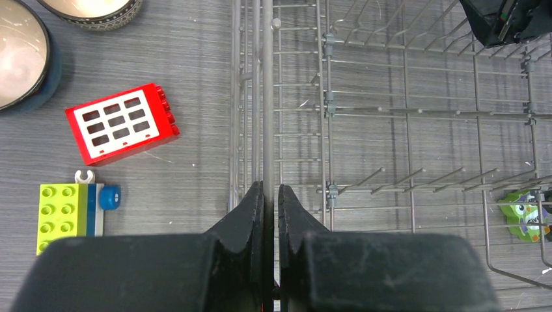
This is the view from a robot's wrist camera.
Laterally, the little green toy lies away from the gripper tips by 14.1 inches right.
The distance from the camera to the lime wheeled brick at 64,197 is 10.0 inches.
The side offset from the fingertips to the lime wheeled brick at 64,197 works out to 7.5 inches left.
